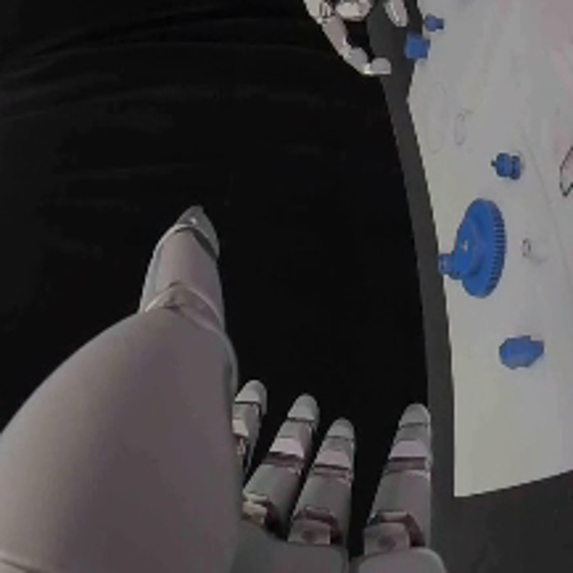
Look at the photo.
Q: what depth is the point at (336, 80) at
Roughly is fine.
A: 101 centimetres
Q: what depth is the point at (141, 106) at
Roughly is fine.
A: 99 centimetres
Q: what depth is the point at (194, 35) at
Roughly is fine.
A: 113 centimetres
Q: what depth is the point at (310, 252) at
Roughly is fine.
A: 77 centimetres
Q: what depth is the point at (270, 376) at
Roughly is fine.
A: 66 centimetres
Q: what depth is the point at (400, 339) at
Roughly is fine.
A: 69 centimetres
